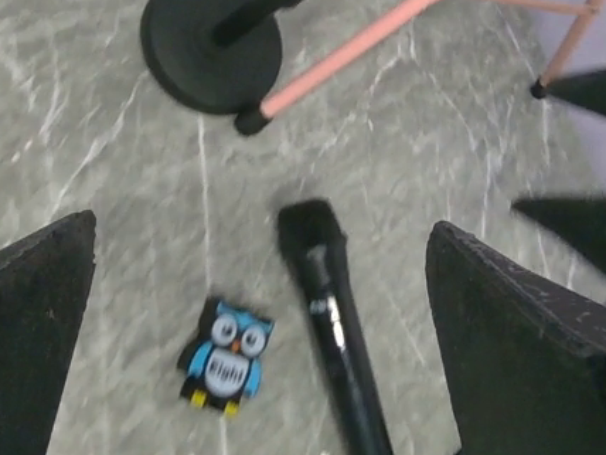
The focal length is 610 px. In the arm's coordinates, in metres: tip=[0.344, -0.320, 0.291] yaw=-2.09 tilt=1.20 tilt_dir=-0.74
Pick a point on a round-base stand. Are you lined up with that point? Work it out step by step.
Round-base stand: at (217, 80)
Going straight down, the gripper lands at: (51, 276)
Offset right in the image: about 0.095 m
Offset up in the image: about 0.142 m
Image right, in the arm's axes = (cos(yaw), sin(yaw)) = (cos(-2.09), sin(-2.09)) = (-0.496, -0.868)
Image up, in the arm's axes = (-sin(yaw), cos(yaw)) = (0.868, -0.496)
Move = offset right * image right + offset up * image up = 0.095 * (-0.496, -0.868) + 0.142 * (0.868, -0.496) = (0.076, -0.153) m
Goal = tip + move = (0.344, -0.320) + (0.076, -0.153) = (0.420, -0.473) m
Length of the move = sqrt(0.076^2 + (-0.153)^2) = 0.171 m
Lined up (within 0.02 m)? 0.171 >= 0.02, so no
